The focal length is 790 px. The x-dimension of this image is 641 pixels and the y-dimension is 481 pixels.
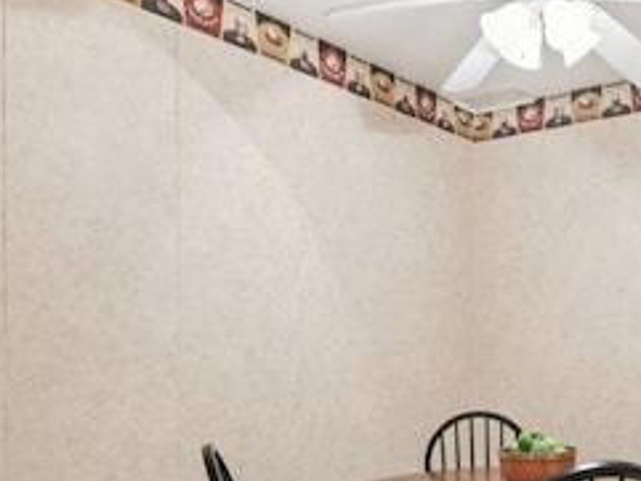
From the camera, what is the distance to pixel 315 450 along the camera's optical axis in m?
3.25

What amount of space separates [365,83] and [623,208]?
4.31 feet

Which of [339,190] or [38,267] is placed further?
[339,190]

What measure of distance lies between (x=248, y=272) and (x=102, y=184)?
607 millimetres

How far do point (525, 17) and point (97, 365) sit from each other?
1677 mm

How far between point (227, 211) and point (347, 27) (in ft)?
3.07

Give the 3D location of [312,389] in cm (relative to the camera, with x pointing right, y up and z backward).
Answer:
(-2, -61, -329)

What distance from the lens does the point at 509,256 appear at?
13.3ft

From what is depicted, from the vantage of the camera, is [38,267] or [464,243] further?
[464,243]

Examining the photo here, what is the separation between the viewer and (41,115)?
2670 millimetres

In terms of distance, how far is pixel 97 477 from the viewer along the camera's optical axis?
2.61 m

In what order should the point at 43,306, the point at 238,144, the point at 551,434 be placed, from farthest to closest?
the point at 551,434 → the point at 238,144 → the point at 43,306

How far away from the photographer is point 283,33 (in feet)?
11.2

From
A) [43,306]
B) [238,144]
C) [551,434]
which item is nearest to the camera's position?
[43,306]

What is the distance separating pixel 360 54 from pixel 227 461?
1844mm

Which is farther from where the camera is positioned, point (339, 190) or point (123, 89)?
point (339, 190)

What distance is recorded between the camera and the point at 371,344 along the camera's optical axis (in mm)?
3578

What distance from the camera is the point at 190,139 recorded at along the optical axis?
9.94 ft

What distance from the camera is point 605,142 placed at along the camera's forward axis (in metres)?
3.75

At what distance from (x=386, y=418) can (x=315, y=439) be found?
0.45m

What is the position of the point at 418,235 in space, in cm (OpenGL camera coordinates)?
(49, 2, -391)

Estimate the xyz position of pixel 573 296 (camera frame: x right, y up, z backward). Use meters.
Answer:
(1.24, -0.26, -3.76)

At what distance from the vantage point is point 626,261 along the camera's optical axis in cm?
358
